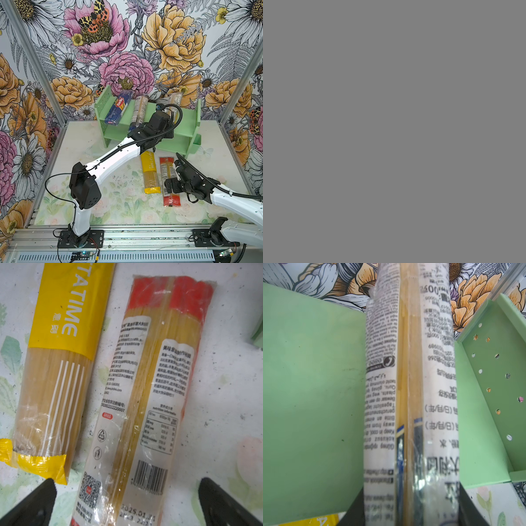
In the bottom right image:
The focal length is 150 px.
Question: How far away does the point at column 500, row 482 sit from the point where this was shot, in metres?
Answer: 0.137 metres.

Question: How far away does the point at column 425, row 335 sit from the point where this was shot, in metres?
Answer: 0.075 metres.

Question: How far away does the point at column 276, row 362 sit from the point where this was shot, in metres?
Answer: 0.132 metres.

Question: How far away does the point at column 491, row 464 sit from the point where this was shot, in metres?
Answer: 0.144 metres.

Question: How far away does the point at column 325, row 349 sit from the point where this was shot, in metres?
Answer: 0.152 metres.

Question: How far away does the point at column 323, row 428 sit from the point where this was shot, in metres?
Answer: 0.118 metres.

